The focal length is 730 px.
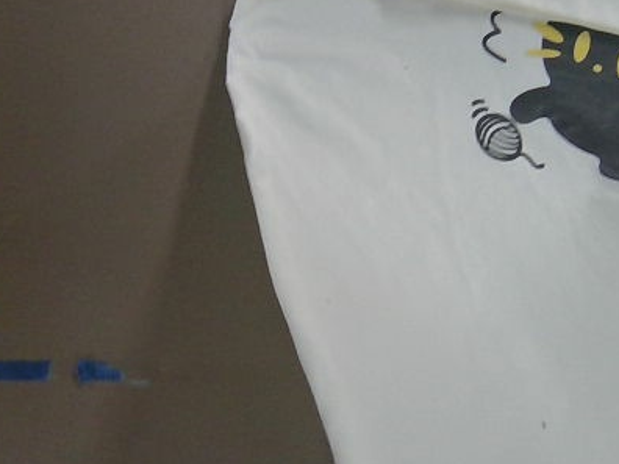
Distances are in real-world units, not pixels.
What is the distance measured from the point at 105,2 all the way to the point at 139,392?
212mm

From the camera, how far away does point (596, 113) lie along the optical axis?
0.43 metres

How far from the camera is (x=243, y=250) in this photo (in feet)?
1.33

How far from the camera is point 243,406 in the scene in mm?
407

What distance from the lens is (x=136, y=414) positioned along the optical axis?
398 mm

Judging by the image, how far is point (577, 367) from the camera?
0.42 m

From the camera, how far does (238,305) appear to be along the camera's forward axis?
0.41 m

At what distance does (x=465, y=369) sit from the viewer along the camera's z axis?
41.3 centimetres

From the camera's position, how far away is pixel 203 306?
1.322ft

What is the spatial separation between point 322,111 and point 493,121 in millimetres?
102

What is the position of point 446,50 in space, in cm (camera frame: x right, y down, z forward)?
(8.0, -10.7, 42.0)

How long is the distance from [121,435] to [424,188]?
0.21 metres

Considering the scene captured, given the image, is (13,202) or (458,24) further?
(458,24)

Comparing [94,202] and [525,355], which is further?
[525,355]

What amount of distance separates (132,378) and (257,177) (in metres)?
0.13

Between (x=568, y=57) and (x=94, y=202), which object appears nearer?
(x=94, y=202)

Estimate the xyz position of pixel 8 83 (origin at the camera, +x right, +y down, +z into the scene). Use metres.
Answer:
(-0.160, -0.079, 0.387)

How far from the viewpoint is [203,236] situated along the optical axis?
40.3cm

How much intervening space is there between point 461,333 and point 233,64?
0.653 feet

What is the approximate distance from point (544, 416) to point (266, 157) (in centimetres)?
21.7

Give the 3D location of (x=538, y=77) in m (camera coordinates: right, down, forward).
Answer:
(0.137, -0.093, 0.427)
